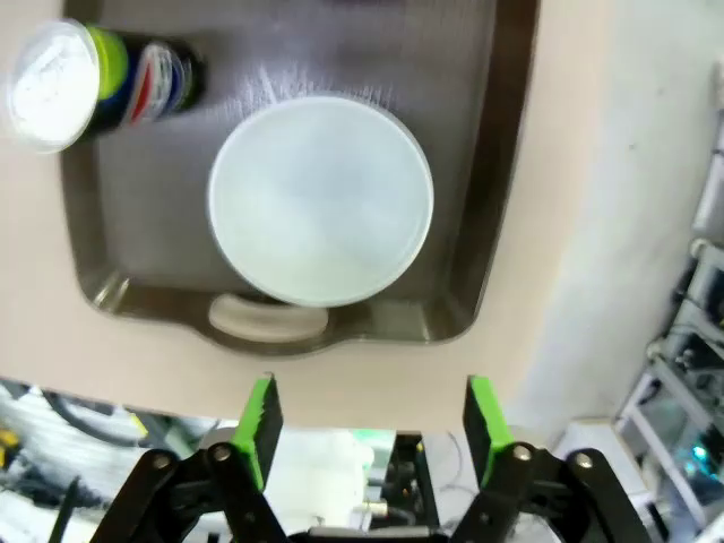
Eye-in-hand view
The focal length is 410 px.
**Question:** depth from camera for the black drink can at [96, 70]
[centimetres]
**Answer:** 10.5 centimetres

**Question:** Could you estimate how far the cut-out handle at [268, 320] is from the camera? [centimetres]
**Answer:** 28.9 centimetres

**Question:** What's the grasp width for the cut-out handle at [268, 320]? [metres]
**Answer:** 0.027 metres

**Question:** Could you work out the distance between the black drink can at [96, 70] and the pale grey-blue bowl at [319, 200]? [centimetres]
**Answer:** 16.0 centimetres

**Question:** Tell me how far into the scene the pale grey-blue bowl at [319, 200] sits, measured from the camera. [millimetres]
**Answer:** 250 millimetres

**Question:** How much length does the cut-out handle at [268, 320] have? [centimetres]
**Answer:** 8.4 centimetres

